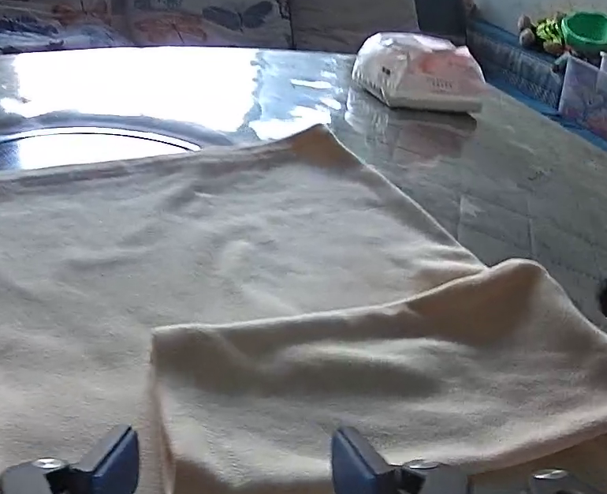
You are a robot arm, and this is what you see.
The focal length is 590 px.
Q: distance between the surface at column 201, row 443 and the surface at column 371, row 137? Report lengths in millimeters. 349
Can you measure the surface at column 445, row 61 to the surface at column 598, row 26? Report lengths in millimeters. 1955
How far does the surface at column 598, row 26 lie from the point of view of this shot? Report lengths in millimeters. 2044
